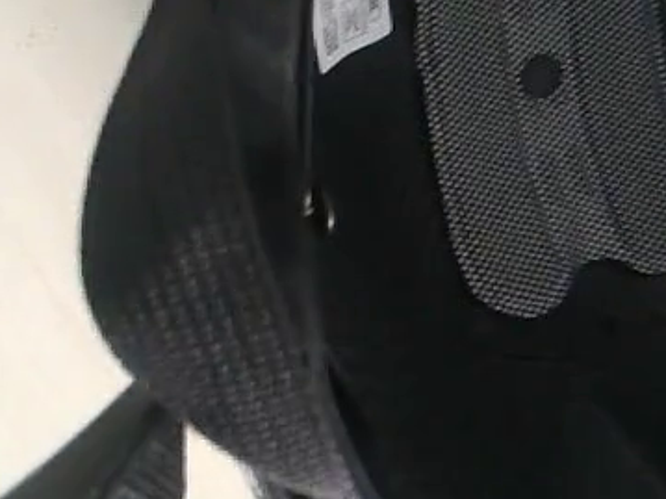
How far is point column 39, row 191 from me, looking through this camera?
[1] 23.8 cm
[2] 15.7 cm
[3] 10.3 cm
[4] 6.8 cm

[1] 23.8 cm

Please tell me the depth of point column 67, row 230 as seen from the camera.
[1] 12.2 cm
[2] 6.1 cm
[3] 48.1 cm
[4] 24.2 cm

[4] 24.2 cm

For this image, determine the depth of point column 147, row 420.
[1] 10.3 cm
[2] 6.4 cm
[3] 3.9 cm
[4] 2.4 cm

[1] 10.3 cm

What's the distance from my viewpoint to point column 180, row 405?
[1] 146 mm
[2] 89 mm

[2] 89 mm

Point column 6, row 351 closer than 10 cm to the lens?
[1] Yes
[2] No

[2] No

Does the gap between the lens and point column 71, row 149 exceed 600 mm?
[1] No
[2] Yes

[1] No

